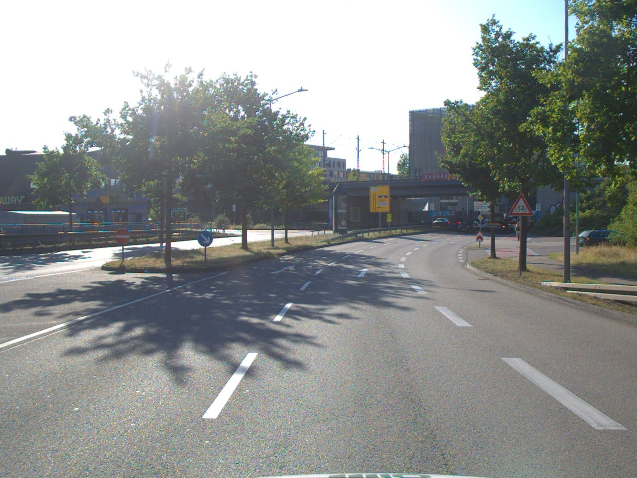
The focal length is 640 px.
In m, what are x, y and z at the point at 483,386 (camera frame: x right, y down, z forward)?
(1.71, 1.45, 6.60)

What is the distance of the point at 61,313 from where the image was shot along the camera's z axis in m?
11.8

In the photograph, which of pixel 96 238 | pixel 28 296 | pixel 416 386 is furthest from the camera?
pixel 96 238

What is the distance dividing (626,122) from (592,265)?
14562mm

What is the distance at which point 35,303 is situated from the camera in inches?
518

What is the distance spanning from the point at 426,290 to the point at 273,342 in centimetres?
930

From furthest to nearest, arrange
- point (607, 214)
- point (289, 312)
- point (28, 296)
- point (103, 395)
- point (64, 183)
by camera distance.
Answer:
point (607, 214) → point (64, 183) → point (28, 296) → point (289, 312) → point (103, 395)

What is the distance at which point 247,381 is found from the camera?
6.73m

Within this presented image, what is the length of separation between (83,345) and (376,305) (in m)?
6.82

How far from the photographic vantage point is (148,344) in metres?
8.82

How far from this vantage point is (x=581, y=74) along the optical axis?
1259 cm

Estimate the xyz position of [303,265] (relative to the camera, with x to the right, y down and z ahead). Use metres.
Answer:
(-0.67, 1.09, 28.15)

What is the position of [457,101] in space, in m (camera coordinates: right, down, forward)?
(5.35, -5.05, 24.51)

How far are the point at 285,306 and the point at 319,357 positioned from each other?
5.49 meters

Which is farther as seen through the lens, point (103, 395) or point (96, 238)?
point (96, 238)

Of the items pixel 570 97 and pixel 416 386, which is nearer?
pixel 416 386

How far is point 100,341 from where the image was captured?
8.95 metres

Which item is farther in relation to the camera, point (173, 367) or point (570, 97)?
point (570, 97)

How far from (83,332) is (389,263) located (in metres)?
23.3

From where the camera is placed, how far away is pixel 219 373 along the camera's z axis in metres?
7.08

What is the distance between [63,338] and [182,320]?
2.27 metres

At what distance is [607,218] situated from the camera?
66.7 meters

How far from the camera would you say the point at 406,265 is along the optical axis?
29954 mm
